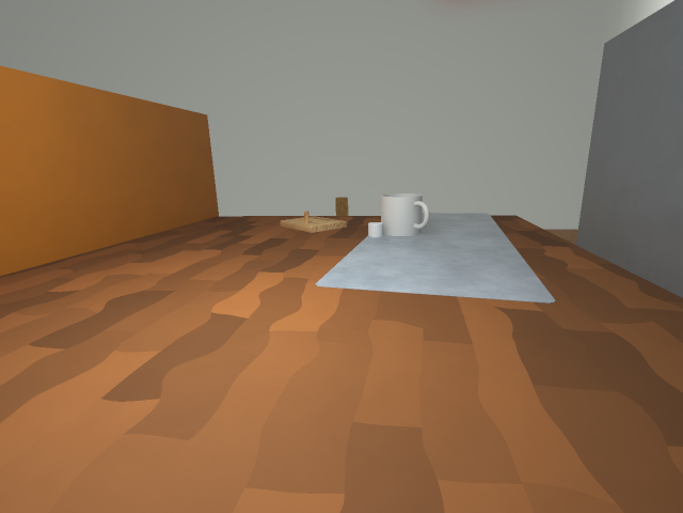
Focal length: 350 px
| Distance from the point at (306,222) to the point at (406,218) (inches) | 9.4 inches |
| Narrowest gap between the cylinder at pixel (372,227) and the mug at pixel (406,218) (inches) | 0.3 inches |
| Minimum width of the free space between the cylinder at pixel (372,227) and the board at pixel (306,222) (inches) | 4.5 inches |
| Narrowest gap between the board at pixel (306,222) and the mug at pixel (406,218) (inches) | 4.1 inches |
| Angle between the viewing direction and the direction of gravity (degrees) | 75 deg |
